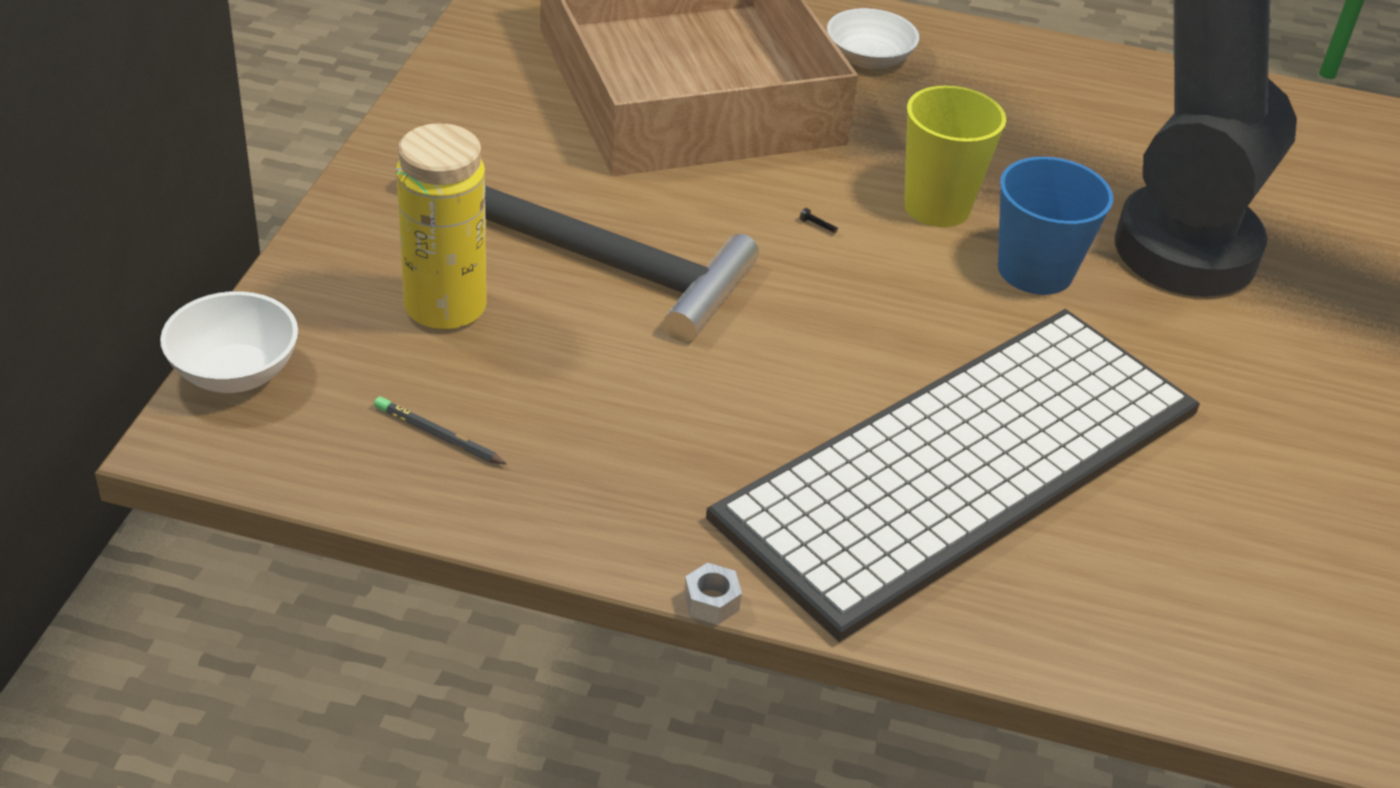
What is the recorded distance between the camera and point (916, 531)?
43.98 inches

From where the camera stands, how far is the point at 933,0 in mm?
2914

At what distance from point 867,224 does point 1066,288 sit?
0.549 ft

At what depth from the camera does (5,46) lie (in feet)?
4.888

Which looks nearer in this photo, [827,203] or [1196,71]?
[1196,71]

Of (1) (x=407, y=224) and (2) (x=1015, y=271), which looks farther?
(2) (x=1015, y=271)

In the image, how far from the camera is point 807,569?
42.75 inches

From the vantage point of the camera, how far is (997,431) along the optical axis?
3.929ft

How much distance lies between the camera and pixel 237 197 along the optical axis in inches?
79.38

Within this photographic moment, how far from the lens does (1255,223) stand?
1.369 m

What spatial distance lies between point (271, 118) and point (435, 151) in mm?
1439

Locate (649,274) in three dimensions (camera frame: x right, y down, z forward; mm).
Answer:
(-38, -91, 1299)

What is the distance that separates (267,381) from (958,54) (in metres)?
0.738

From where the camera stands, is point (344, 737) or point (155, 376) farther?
point (155, 376)

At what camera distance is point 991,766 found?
1759 mm

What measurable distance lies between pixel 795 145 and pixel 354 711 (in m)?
0.752

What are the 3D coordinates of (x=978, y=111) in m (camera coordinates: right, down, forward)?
(0.224, -0.228, 1.380)
